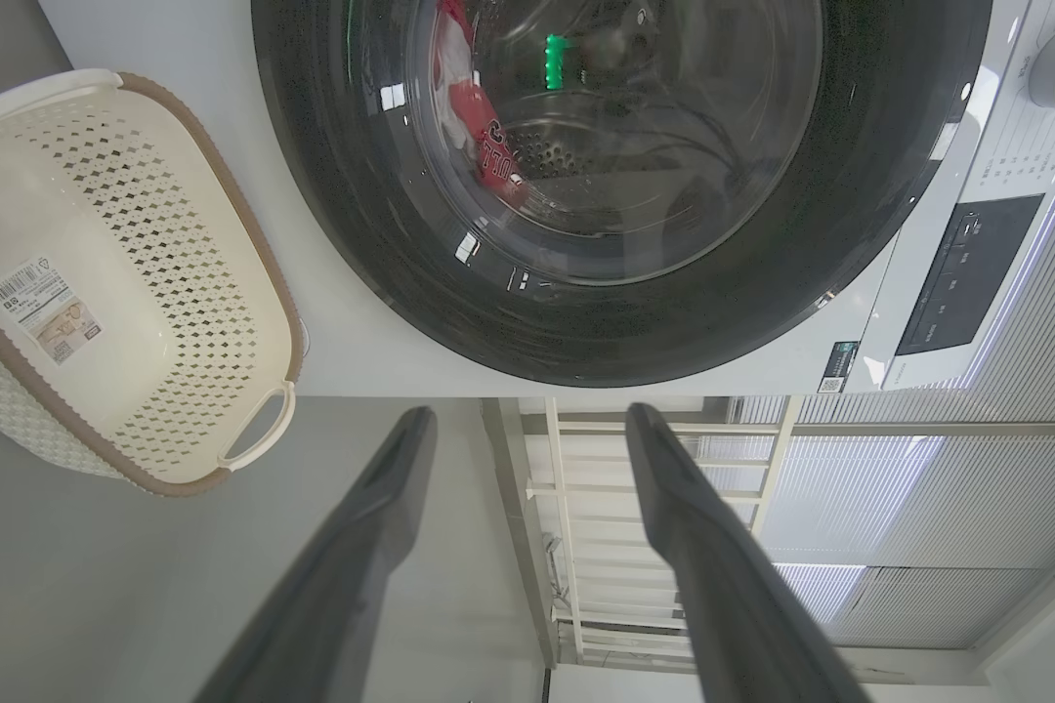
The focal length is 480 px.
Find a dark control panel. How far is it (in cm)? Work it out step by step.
Position in the image: (970, 273)
Endpoints: (927, 350), (1000, 199)
Span in pixels = √((1000 - 927)² + (350 - 199)²) = 168 px
Physical span ≈ 14.4 cm
Depth = focal length × physical span / span in pixels = 480 × 14.4 / 168 = 41.1 cm
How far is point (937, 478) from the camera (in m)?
1.447
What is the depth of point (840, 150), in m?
0.322
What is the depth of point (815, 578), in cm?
176.4
